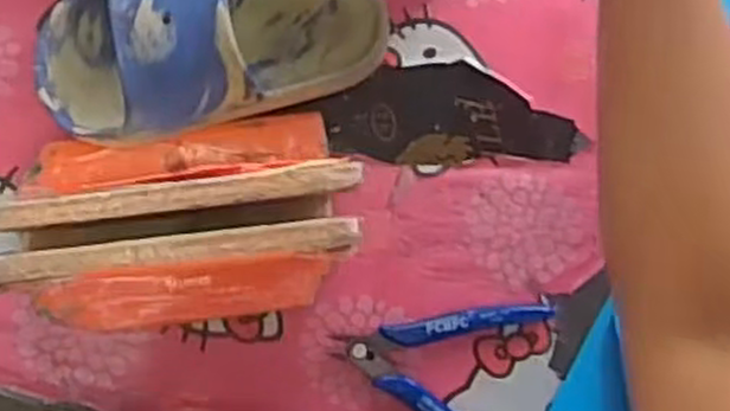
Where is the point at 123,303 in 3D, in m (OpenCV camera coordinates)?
(-0.125, 0.051, 0.470)

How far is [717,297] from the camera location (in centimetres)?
37.3

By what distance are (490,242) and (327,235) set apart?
0.155 metres

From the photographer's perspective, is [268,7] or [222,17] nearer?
[222,17]

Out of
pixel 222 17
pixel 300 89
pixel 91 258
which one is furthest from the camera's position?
pixel 300 89

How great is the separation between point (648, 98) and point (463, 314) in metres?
0.163

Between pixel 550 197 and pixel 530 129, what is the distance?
1.57 inches

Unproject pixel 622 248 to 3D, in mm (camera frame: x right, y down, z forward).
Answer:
(111, 19, 405)

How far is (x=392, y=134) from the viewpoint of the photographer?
50.8 cm

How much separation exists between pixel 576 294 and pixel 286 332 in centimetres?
16.5

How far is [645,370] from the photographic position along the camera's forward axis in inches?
15.33

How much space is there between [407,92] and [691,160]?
0.172m

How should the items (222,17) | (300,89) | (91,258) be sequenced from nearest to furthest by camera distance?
(91,258) < (222,17) < (300,89)

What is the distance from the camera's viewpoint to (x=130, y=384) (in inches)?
18.70

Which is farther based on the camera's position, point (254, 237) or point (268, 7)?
point (268, 7)

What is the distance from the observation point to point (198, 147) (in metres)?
0.475

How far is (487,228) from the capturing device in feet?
1.700

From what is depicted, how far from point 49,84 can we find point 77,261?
0.123 metres

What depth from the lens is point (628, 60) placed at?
0.401 m

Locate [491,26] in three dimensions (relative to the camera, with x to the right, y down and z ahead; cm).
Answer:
(7.1, -10.0, 52.6)

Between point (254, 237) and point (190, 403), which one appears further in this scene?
point (190, 403)

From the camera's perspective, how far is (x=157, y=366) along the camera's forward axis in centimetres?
47.9

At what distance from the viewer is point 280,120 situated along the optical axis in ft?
1.579
